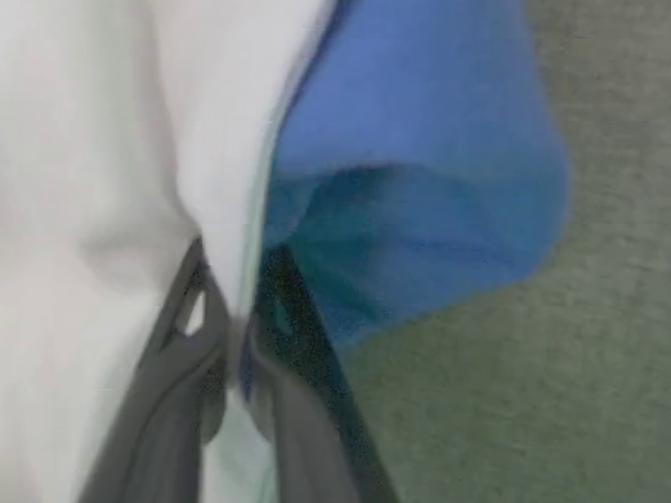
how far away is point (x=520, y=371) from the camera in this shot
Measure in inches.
about 4.5 inches
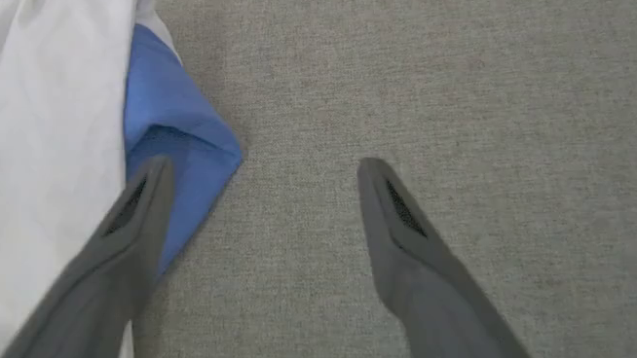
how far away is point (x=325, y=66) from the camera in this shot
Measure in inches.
about 8.4 inches
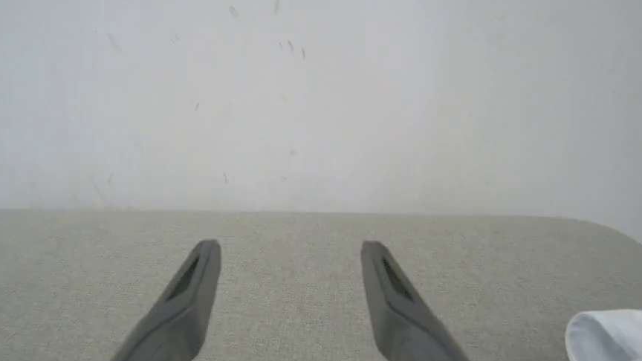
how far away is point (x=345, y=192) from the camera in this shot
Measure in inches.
about 25.8 inches
